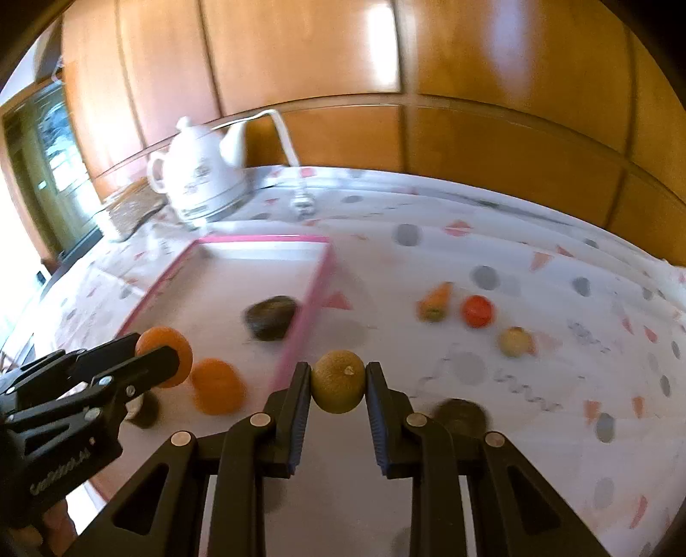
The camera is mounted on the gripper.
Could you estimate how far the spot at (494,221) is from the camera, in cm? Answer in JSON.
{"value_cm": 30.9}

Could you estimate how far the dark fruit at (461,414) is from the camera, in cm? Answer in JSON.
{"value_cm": 14.0}

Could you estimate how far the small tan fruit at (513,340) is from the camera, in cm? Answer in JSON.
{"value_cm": 17.8}

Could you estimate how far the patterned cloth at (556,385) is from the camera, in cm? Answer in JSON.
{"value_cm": 15.6}

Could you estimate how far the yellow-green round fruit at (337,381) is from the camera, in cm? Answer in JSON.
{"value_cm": 10.9}

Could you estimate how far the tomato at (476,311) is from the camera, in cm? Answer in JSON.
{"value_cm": 20.2}

